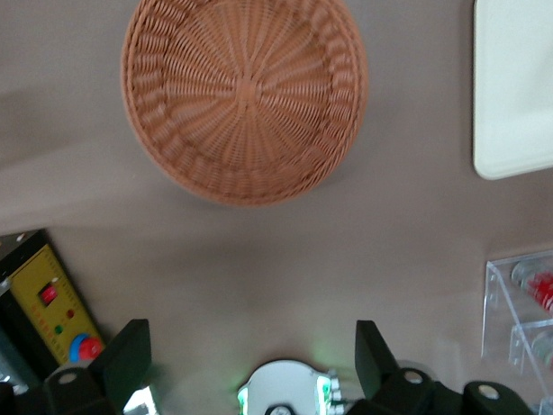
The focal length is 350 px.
Q1. Depth estimate for the tray located at x=521, y=83, please.
A1. 0.466 metres

Q2. In this picture, how far from the camera is the basket located at x=243, y=93?
A2. 0.463 metres

Q3. Depth reading at the spot at pixel x=48, y=31?
A3. 0.440 metres

Q4. What distance is the spot at pixel x=233, y=156 from the camera at?
A4. 0.497 metres

